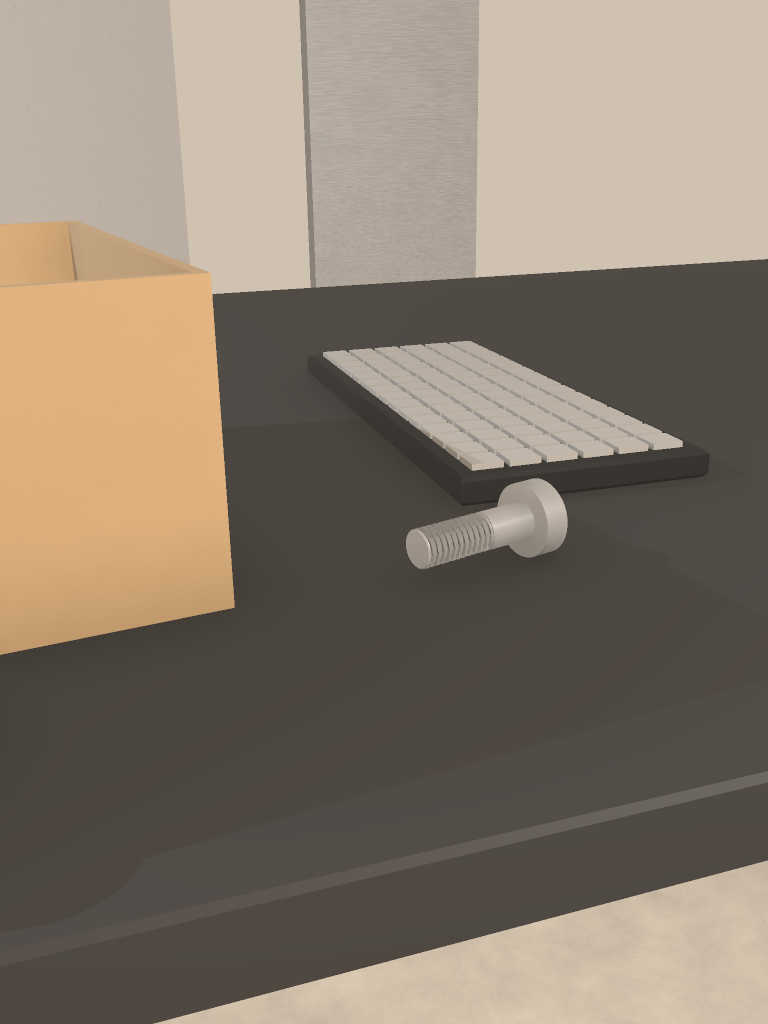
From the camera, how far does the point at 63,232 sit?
557mm

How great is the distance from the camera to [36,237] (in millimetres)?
552

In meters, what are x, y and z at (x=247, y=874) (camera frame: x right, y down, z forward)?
(-0.032, 0.085, 0.244)

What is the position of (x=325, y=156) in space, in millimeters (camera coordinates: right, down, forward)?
(-111, -677, 1991)

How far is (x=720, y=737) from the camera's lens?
0.295m

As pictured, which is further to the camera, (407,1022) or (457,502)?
(407,1022)

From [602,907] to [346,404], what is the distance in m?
0.814

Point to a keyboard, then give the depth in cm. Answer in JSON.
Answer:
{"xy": [498, 422], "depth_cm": 55.2}

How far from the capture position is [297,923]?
24.3 centimetres

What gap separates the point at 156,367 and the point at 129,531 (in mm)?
57

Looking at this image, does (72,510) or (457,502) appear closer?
(72,510)

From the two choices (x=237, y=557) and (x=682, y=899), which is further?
(x=682, y=899)

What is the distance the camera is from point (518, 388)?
626 millimetres

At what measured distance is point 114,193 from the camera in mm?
4896

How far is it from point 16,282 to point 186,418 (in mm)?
257

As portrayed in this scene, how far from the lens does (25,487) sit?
1.103ft

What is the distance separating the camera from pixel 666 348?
81.4 centimetres

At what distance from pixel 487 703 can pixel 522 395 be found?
1.055 feet
